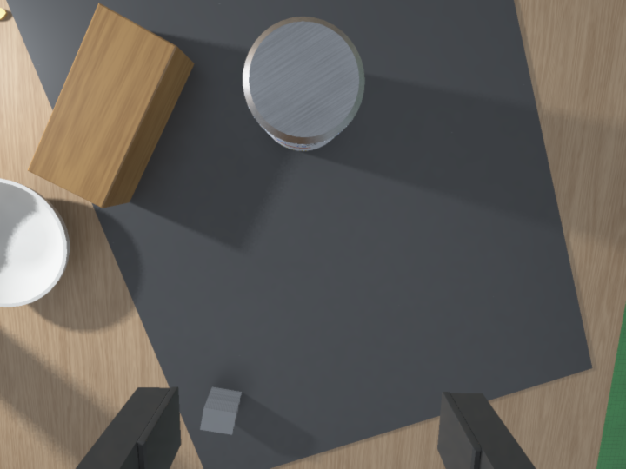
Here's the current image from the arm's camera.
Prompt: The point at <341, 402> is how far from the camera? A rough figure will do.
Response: 40 centimeters.

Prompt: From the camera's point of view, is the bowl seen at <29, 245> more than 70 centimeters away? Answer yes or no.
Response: No.

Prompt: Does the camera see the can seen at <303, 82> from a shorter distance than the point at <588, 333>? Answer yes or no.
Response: Yes.

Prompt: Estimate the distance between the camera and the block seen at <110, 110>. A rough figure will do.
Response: 29 centimeters.

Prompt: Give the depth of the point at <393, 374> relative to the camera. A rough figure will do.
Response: 39 centimeters.

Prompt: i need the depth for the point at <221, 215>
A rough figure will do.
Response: 36 centimeters.

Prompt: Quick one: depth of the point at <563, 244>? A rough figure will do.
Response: 38 centimeters.

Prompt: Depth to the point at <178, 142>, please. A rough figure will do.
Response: 35 centimeters.

